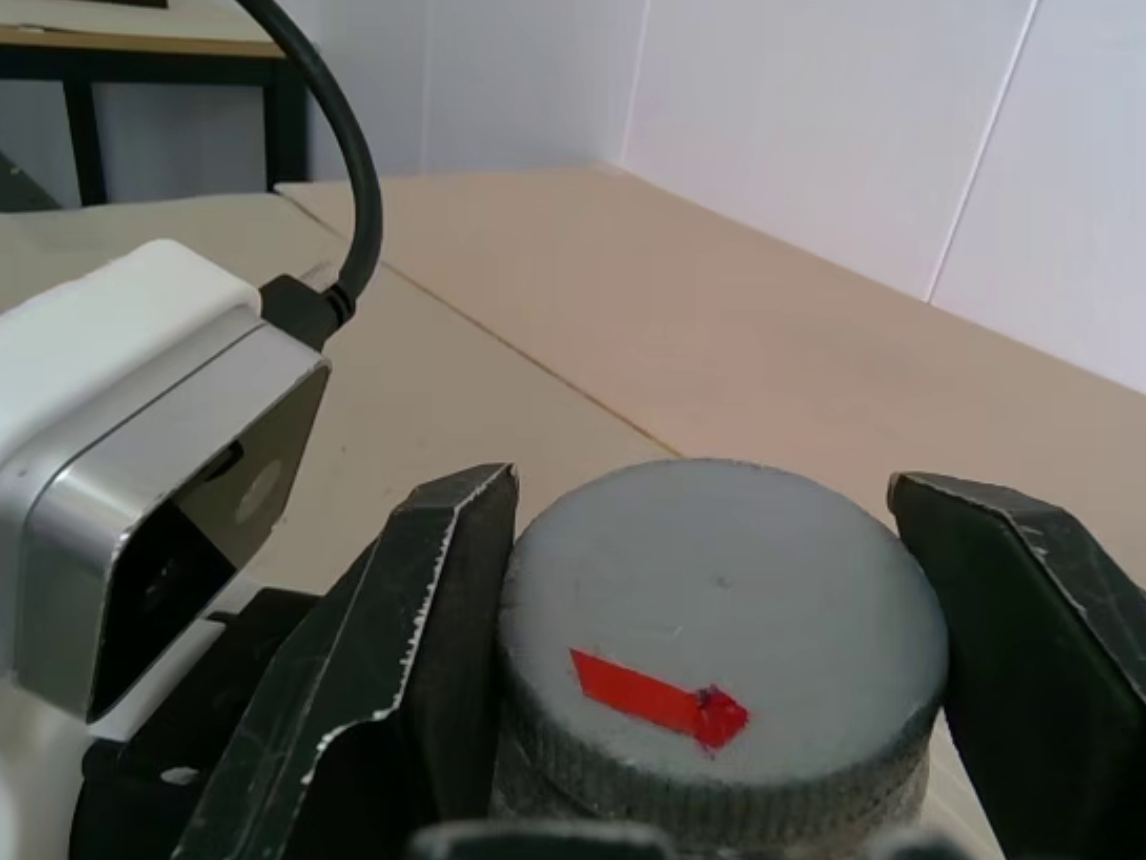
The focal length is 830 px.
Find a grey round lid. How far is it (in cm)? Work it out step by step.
Position in the image: (741, 581)
Endpoints: (501, 641), (944, 656)
Span in the image = sqrt((944 - 501)^2 + (656 - 641)^2) = 443 px
True span: about 4.2 cm
Depth = focal length * true span / span in the image = 830 * 4.2 / 443 = 7.9 cm
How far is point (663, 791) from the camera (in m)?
0.07
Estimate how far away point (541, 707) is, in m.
0.07
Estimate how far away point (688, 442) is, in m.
0.44
